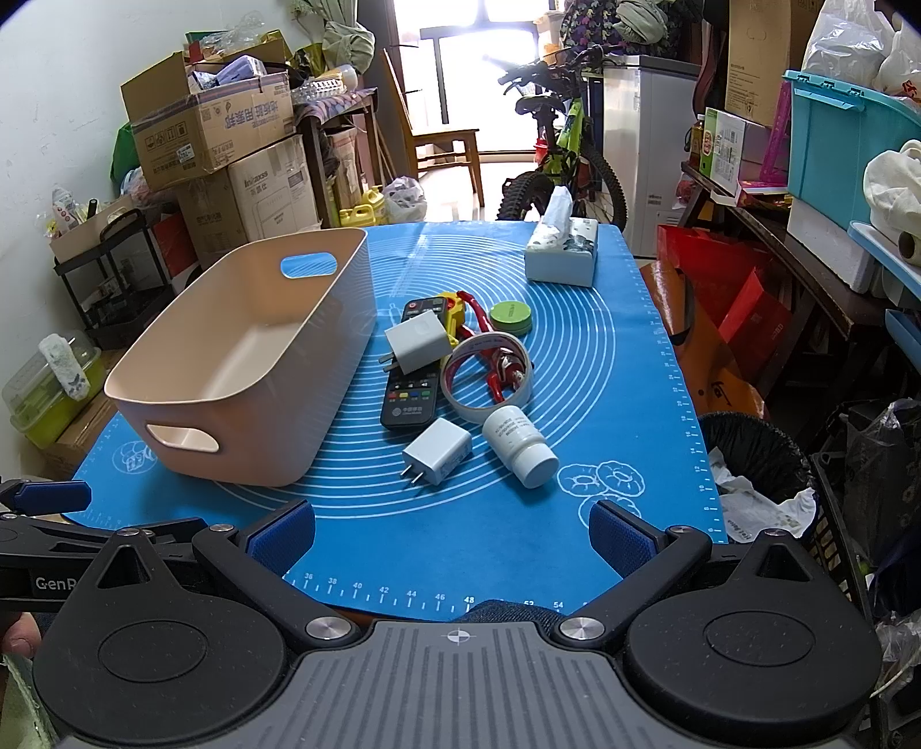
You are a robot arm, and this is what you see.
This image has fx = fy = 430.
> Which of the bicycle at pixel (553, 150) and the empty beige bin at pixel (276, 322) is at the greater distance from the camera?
Farther: the bicycle
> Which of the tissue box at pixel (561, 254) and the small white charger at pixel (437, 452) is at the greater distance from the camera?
Farther: the tissue box
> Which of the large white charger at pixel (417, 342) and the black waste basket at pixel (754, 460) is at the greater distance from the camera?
Farther: the black waste basket
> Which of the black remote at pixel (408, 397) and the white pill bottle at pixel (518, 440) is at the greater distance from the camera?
Farther: the black remote
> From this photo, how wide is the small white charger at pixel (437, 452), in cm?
I'd say 5.1 cm.
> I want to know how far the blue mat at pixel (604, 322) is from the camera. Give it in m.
Its depth is about 0.480 m.
